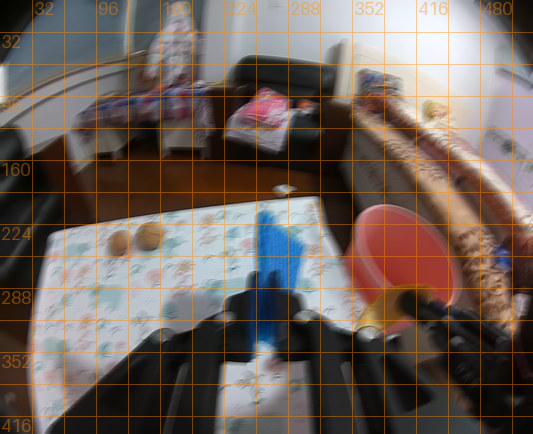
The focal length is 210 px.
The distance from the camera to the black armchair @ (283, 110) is 119.8 cm.
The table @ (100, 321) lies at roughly 17.8 cm from the camera.
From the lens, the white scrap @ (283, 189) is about 124.3 cm away.
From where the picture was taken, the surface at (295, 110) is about 131.3 cm away.
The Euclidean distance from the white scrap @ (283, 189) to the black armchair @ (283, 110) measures 53.9 cm.
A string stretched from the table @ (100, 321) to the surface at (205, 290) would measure 15.6 cm.
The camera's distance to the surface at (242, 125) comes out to 114.9 cm.
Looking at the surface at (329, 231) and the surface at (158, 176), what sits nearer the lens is the surface at (329, 231).
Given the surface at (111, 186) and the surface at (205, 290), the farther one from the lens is the surface at (111, 186).
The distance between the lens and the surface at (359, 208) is 119.9 cm.
